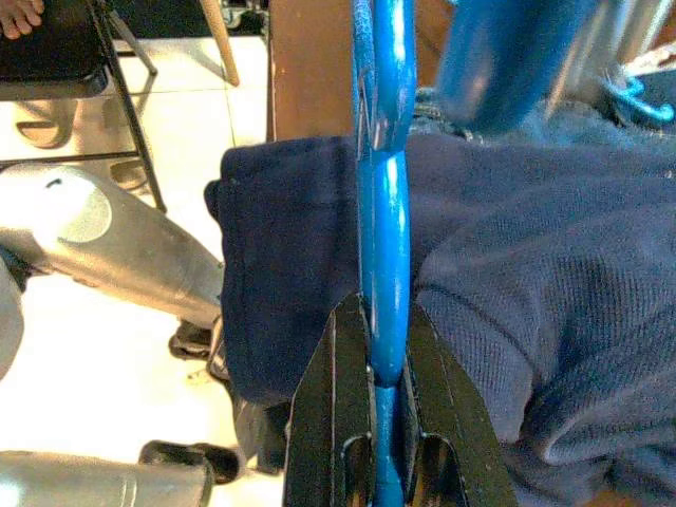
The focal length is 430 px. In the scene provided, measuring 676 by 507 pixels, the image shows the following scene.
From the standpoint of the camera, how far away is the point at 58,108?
3.359 feet

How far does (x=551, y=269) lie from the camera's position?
0.127 metres

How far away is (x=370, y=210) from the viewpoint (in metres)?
0.076

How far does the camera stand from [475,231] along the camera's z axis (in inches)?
5.93

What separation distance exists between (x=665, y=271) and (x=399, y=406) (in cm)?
9.3

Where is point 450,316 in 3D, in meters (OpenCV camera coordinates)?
(0.032, 0.019, 0.121)

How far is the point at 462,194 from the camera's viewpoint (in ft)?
0.614

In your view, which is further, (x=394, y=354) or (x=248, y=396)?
(x=248, y=396)

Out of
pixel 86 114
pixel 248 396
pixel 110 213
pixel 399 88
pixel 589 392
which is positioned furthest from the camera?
pixel 86 114

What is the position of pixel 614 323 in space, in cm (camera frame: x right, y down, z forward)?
(7.6, 2.1, 11.7)

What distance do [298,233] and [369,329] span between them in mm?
146

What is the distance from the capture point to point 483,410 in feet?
0.233

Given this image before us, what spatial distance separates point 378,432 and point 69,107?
48.60 inches

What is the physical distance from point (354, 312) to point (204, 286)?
0.417 meters

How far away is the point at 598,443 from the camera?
13.7 cm

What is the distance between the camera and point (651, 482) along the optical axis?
15.9 centimetres

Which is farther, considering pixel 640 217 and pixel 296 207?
pixel 296 207

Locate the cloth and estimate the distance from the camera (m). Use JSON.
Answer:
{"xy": [549, 275], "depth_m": 0.127}
